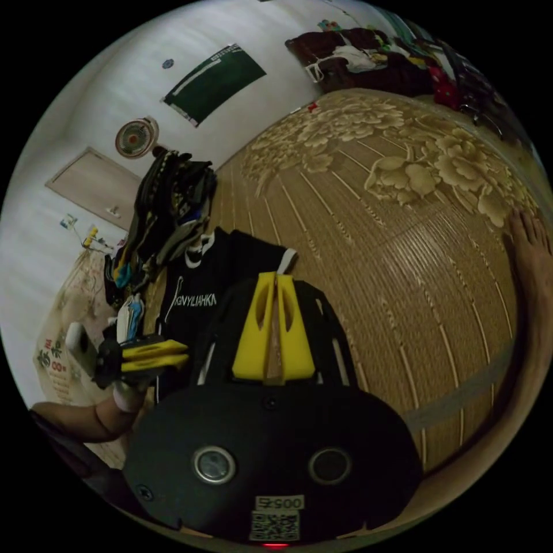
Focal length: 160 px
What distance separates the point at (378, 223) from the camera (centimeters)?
28.4 cm

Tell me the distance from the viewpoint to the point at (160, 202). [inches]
20.7 in

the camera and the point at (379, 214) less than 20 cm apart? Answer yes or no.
no

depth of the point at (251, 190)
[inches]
23.8 in

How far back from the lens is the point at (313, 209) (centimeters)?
39.2 cm

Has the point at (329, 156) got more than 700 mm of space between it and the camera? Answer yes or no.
no

